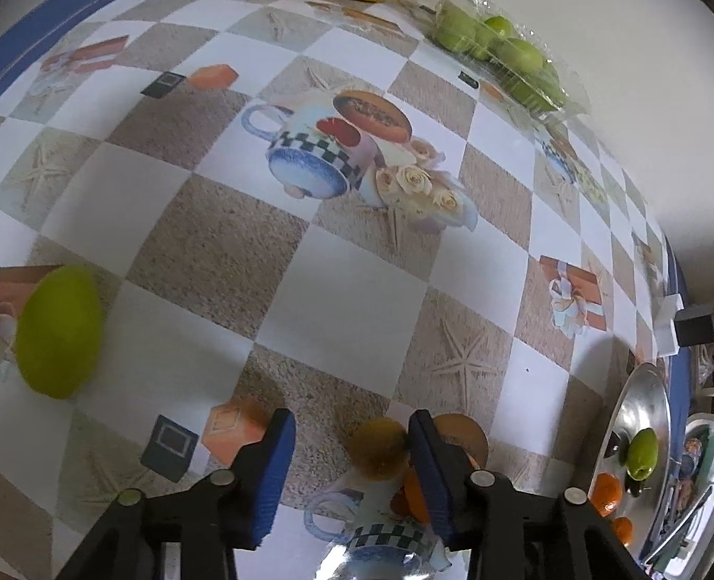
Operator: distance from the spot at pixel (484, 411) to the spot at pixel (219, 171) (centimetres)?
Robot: 18.9 centimeters
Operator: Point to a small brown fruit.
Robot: (378, 447)
